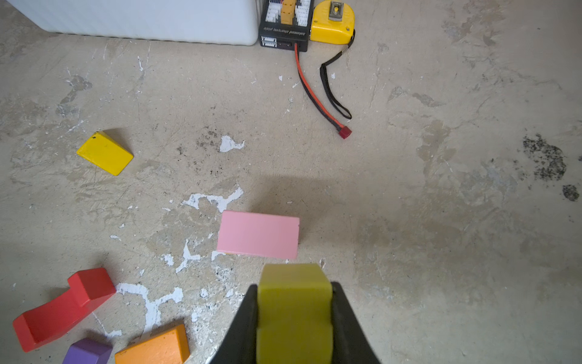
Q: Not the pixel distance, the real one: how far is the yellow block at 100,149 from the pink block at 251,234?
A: 0.212 meters
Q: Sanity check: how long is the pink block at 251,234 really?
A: 0.059 meters
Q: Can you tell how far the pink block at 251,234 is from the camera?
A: 0.151 meters
